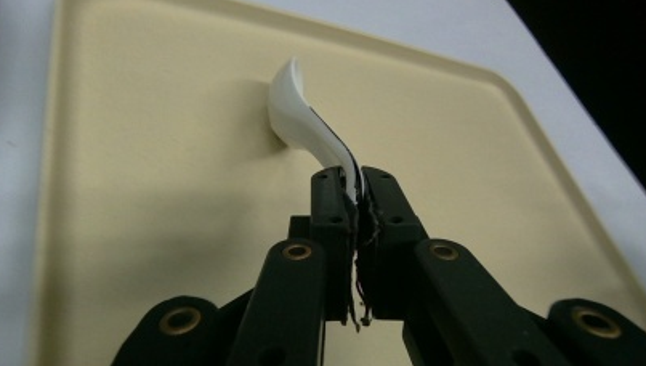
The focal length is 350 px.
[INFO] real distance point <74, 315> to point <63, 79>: 9.7 cm
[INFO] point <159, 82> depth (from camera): 17.1 cm
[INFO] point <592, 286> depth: 26.4 cm
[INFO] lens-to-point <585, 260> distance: 27.8 cm
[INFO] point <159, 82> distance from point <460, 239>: 19.5 cm
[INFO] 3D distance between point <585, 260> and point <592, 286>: 2.2 cm
